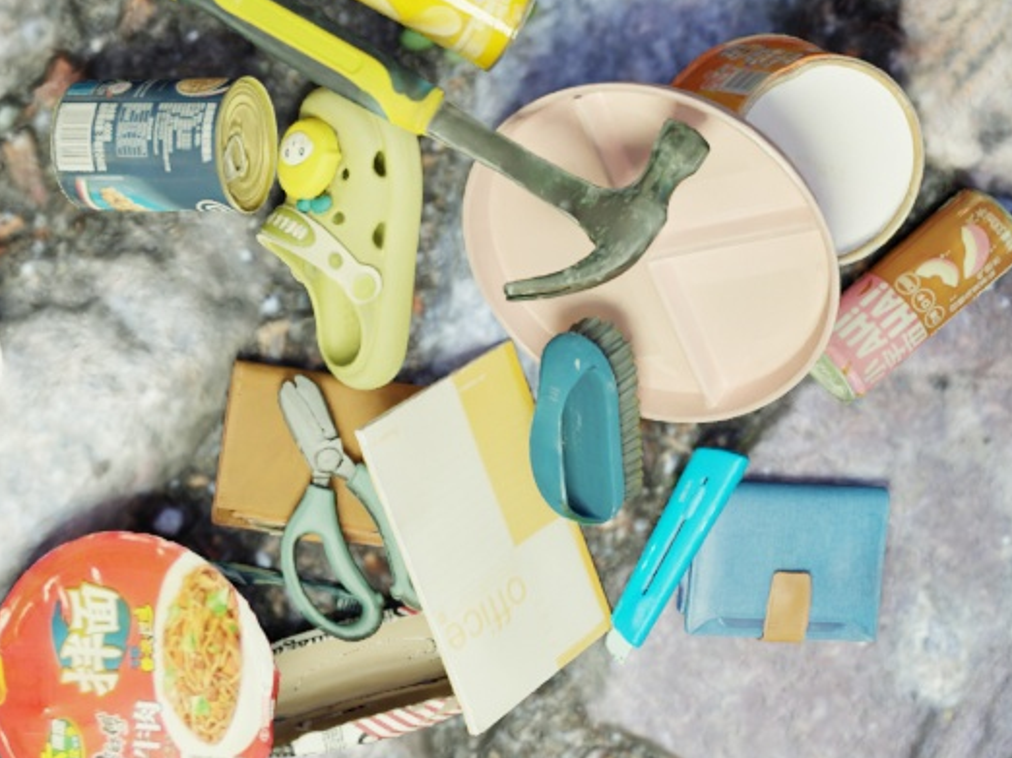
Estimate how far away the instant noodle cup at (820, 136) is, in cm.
106.5
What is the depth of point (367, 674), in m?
1.09
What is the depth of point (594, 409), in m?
1.06
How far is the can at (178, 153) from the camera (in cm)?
101.7
